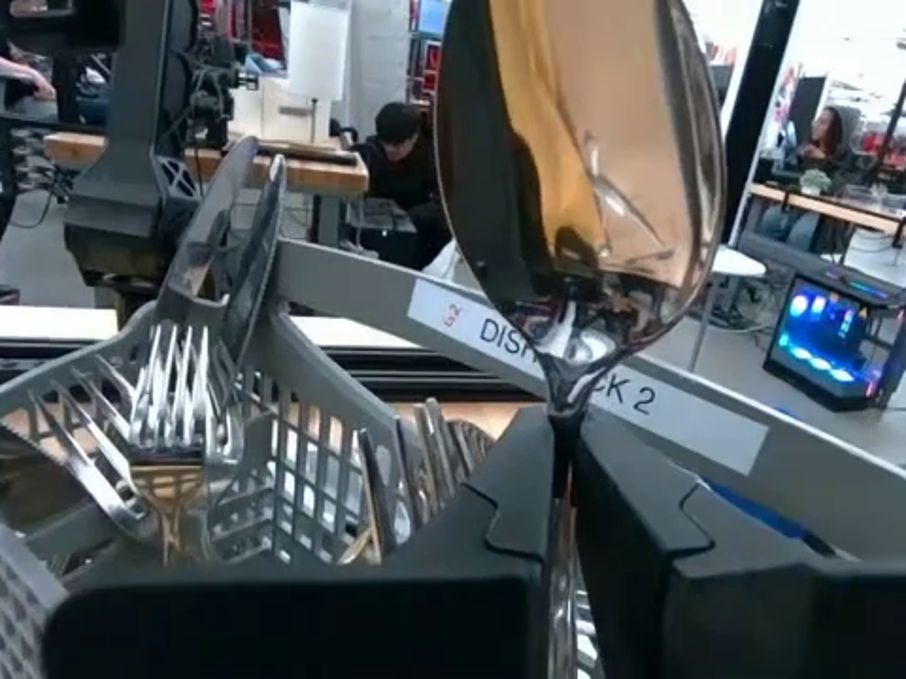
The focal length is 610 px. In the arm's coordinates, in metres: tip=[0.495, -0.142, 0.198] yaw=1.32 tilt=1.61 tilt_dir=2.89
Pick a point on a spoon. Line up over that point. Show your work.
Spoon: pixel (574, 102)
Going straight down, the gripper lands at: (558, 440)
Offset right in the picture ≈ -0.009 m, after correcting for the viewing angle (in raw pixels, the point is right of the landing spot)
Offset up in the picture ≈ -0.004 m
Picture right, in the arm's axes = (cos(yaw), sin(yaw)) = (cos(1.32), sin(1.32)) = (0.248, 0.969)
Picture up, in the arm's axes = (-sin(yaw), cos(yaw)) = (-0.969, 0.248)
Move = offset right × picture right + offset up × picture up = -0.009 × (0.248, 0.969) + (-0.004) × (-0.969, 0.248) = (0.002, -0.010) m
Goal = tip + move = (0.495, -0.142) + (0.002, -0.010) = (0.497, -0.152) m
Length of the move = √(0.002² + (-0.010)²) = 0.010 m
Lined up to begin with (within 0.02 m)? 0.010 < 0.02, so yes
